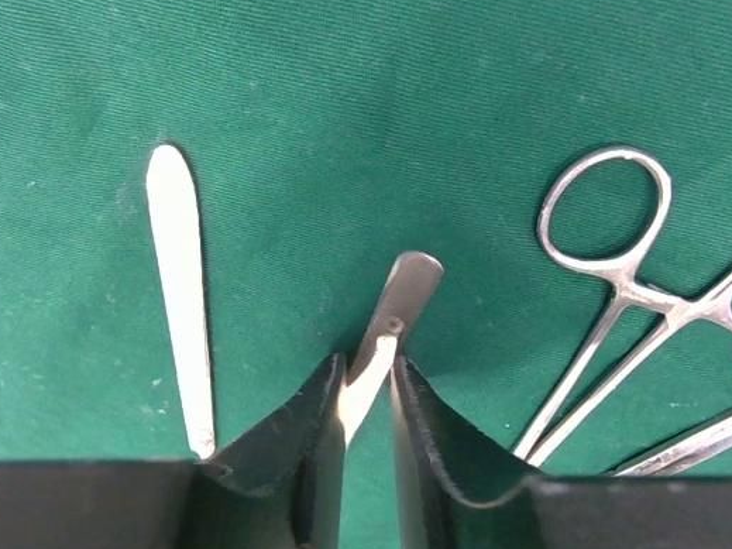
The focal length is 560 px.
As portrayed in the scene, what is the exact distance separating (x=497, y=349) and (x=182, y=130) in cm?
8.9

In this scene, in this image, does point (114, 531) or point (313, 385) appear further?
point (313, 385)

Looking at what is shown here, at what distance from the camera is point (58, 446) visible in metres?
0.186

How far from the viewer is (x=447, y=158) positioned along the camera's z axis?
11.4 cm

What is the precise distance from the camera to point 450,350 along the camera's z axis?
0.141 meters

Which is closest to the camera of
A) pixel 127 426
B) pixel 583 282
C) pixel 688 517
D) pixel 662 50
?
pixel 688 517

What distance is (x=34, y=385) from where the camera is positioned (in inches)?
6.68

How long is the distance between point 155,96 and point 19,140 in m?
0.036

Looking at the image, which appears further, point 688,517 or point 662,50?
point 662,50

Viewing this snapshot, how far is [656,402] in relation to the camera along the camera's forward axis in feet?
0.464

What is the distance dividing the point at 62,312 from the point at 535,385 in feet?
0.424

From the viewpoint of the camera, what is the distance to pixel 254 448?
85mm

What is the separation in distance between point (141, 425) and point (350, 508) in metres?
0.074

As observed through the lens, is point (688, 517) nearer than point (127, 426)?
Yes

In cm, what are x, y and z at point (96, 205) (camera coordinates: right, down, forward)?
(-6.3, -1.6, 13.1)

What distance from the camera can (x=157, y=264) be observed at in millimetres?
138

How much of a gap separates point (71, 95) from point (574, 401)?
0.139m

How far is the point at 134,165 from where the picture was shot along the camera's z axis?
12.4 centimetres

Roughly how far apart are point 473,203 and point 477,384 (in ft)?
0.172

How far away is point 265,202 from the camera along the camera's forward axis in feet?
0.412

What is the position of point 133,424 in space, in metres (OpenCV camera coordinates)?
(-0.074, 0.048, 0.174)

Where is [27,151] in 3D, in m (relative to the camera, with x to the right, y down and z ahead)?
(-0.076, -0.027, 0.126)

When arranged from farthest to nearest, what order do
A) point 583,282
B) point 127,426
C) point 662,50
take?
point 127,426 → point 583,282 → point 662,50
